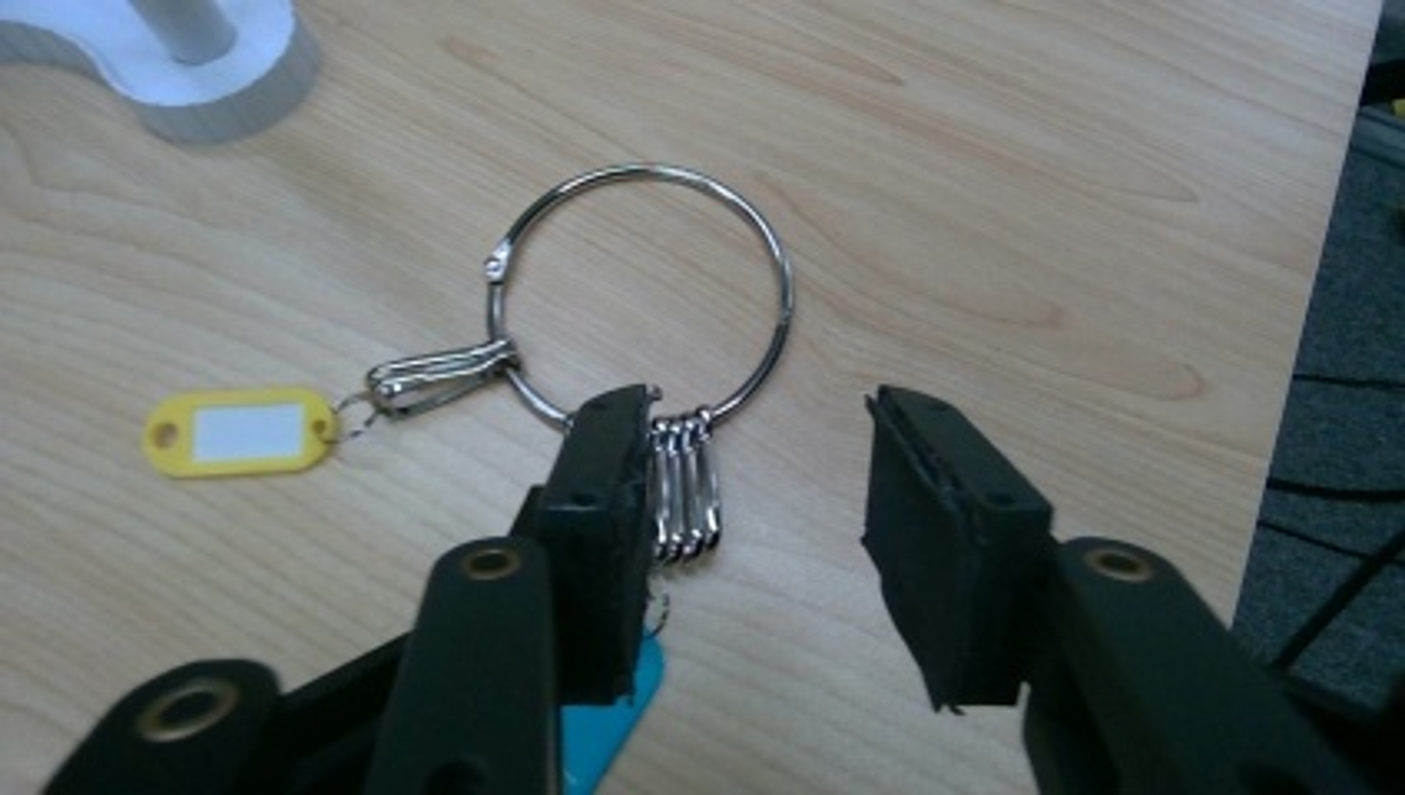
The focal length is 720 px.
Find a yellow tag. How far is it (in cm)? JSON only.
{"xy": [240, 432], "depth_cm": 18.3}
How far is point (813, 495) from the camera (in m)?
0.185
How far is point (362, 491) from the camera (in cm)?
18.2
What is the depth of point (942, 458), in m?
0.083
